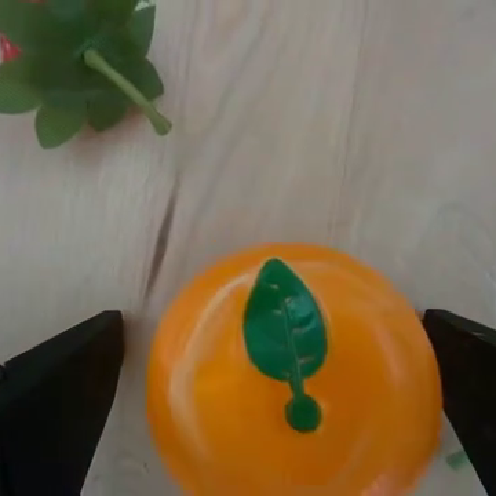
Is the list [the leafy strawberry at x=73, y=62, the orange toy fruit at x=292, y=372] already sorted by image x from largest to smallest, with x growing rightward?
[A] yes
[B] no
Answer:
B
If the robot collected items in top-down order as shown in the photo, which of the orange toy fruit at x=292, y=372 or the leafy strawberry at x=73, y=62 would be collected earlier?
[A] the orange toy fruit
[B] the leafy strawberry
Answer:
B
Someone meant to say 'the left one' of the leafy strawberry at x=73, y=62 and the orange toy fruit at x=292, y=372, as the camera sees them, but said 'the right one' by mistake. Which did they intend, the leafy strawberry at x=73, y=62 or the orange toy fruit at x=292, y=372?
[A] the leafy strawberry
[B] the orange toy fruit
Answer:
A
If each object's y is its pixel distance from the top edge of the image, which is farther from zero, the leafy strawberry at x=73, y=62 or the orange toy fruit at x=292, y=372?
[A] the orange toy fruit
[B] the leafy strawberry
Answer:
A
